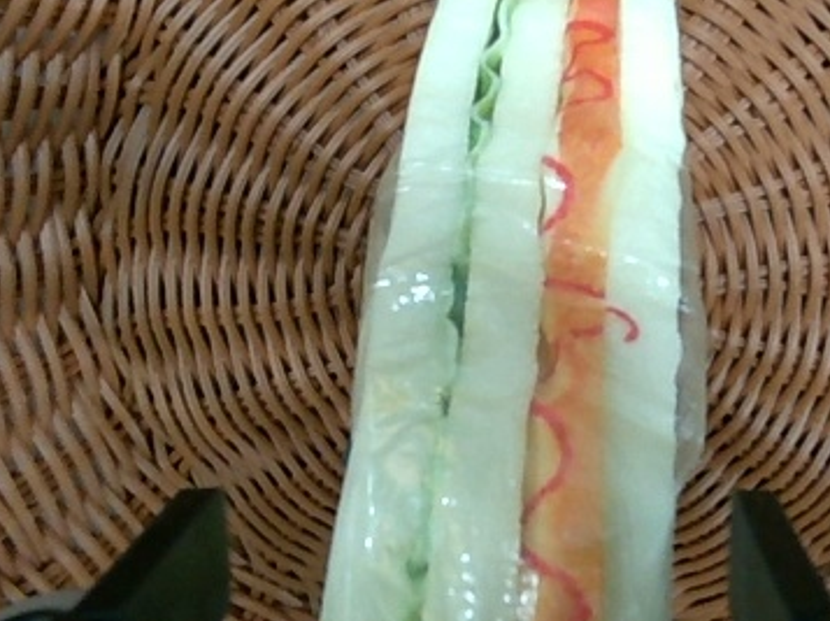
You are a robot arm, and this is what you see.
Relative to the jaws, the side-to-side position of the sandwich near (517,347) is 0.007 m right.
